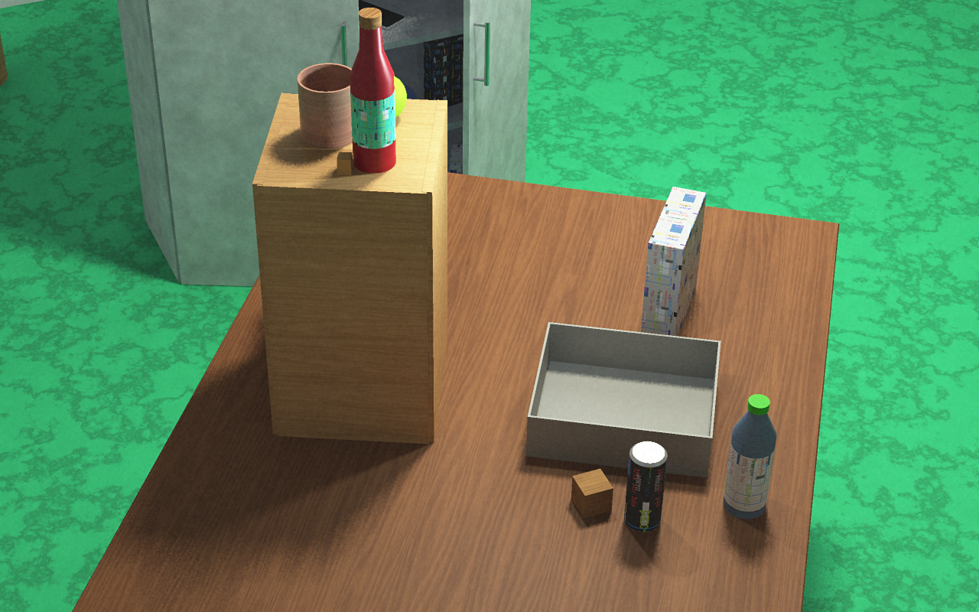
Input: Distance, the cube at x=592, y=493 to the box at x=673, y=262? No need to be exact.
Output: around 0.4m
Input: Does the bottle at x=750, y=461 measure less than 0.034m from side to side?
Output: nope
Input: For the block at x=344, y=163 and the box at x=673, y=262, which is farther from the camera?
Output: the box
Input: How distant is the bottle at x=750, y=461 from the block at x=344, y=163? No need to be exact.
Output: around 0.7m
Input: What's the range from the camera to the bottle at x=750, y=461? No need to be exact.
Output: around 2.4m
